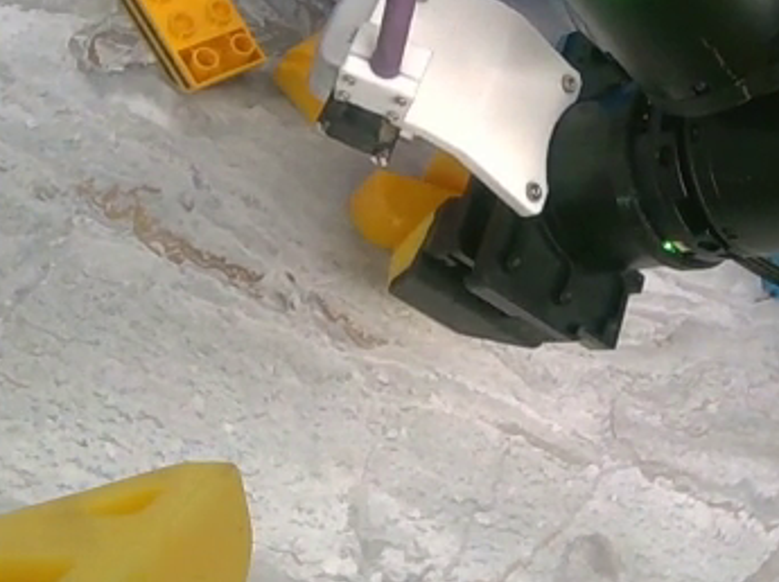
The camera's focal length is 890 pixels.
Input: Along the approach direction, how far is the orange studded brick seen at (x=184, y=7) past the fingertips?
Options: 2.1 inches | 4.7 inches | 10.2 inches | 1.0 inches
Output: 10.2 inches
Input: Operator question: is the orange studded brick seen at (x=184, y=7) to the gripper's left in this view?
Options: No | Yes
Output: Yes
